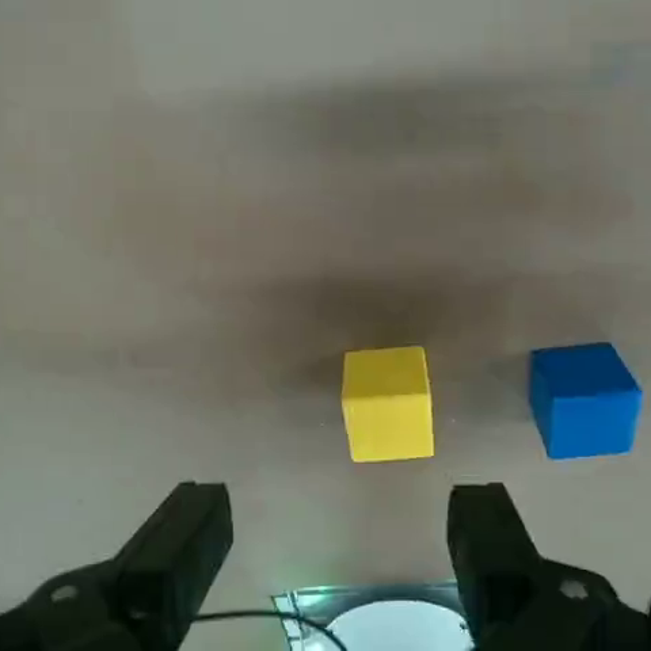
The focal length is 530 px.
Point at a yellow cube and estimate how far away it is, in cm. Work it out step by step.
Pixel: (387, 385)
Edges: (382, 348), (391, 459)
Span in the image = sqrt((391 - 382)**2 + (459 - 348)**2) = 111 px
Real span ~ 6.6 cm
Distance = focal length * real span / span in the image = 530 * 6.6 / 111 = 31.5 cm
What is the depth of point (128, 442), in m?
0.37
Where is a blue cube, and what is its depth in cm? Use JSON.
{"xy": [585, 393], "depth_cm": 28.9}
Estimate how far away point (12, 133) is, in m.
0.26
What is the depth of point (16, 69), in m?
0.24
